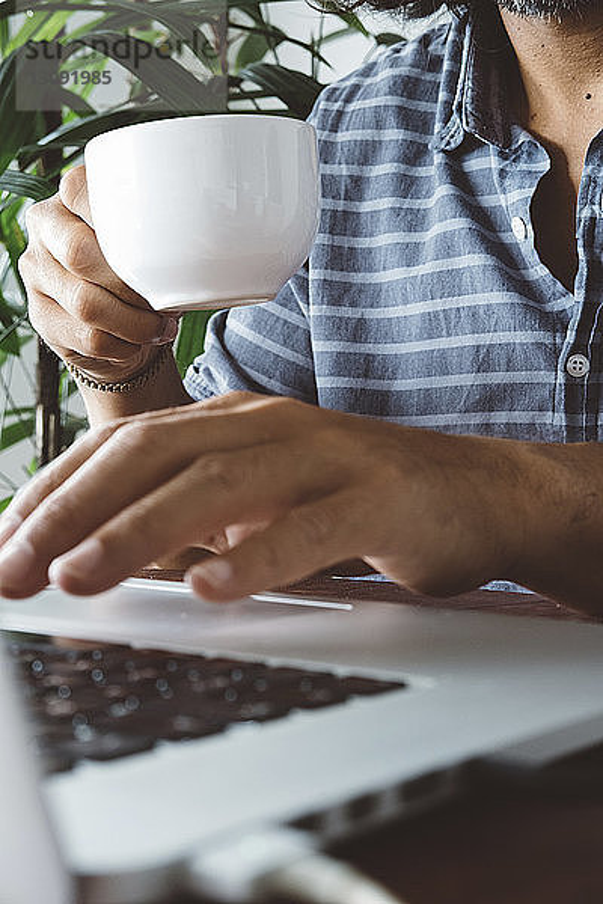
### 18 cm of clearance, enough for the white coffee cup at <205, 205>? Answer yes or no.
yes

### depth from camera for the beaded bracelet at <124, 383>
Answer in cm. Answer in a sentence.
Seen from the camera, the beaded bracelet at <124, 383> lies at a depth of 103 cm.

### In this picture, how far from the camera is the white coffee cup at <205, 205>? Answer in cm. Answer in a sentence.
From the look of it, the white coffee cup at <205, 205> is 74 cm from the camera.

